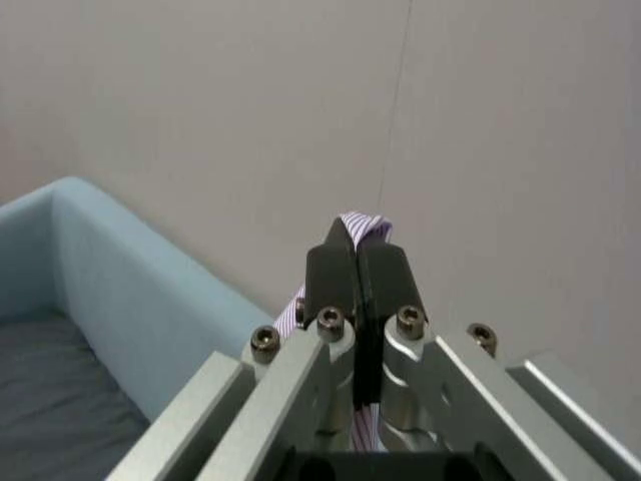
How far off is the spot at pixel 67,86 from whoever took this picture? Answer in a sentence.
The spot at pixel 67,86 has a depth from the camera of 122.8 centimeters.
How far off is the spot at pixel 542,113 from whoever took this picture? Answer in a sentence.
The spot at pixel 542,113 has a depth from the camera of 43.5 centimeters.
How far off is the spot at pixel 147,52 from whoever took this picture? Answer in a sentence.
The spot at pixel 147,52 has a depth from the camera of 91.1 centimeters.
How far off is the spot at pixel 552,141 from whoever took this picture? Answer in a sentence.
The spot at pixel 552,141 has a depth from the camera of 43.4 centimeters.
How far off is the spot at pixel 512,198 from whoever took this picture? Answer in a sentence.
The spot at pixel 512,198 has a depth from the camera of 47.1 centimeters.
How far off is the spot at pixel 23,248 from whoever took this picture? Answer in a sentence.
The spot at pixel 23,248 has a depth from the camera of 107.7 centimeters.
